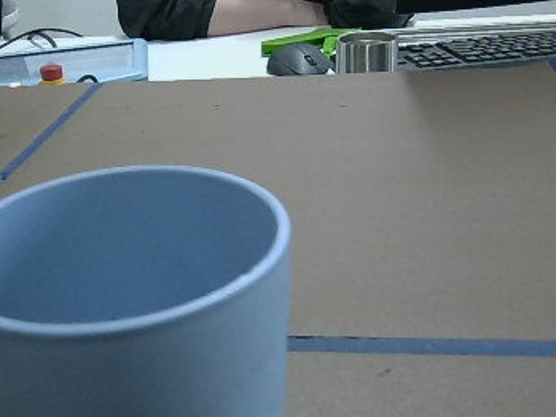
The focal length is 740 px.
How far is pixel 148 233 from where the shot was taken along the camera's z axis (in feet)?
0.664

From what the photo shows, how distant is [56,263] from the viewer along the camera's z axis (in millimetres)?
199

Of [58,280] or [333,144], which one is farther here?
[333,144]

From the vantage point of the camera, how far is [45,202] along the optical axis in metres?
0.193

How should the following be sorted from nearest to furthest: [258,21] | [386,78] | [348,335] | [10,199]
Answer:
[10,199], [348,335], [386,78], [258,21]

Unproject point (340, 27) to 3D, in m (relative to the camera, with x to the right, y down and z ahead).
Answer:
(0.102, -0.301, 1.242)

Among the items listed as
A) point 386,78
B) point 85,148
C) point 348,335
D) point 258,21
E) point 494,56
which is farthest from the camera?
point 258,21

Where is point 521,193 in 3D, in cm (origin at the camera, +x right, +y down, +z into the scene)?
(13.7, -0.8, 42.7)

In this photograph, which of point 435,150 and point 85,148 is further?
point 85,148

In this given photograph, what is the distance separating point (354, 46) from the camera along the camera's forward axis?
0.688 metres

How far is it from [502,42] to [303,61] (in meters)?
0.290

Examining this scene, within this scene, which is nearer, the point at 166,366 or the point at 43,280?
the point at 166,366

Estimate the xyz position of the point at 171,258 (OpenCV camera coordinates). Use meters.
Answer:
(-0.030, 0.014, 0.204)

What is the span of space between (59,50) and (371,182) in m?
0.807

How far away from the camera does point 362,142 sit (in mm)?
512

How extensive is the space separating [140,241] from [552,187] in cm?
30.1

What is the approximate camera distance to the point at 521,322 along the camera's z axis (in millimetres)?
315

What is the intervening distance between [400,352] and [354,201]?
14.4 centimetres

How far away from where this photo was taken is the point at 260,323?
6.13 inches

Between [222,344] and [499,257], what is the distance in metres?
0.246

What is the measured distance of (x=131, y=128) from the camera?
0.566 metres

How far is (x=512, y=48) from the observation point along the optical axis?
103.2cm
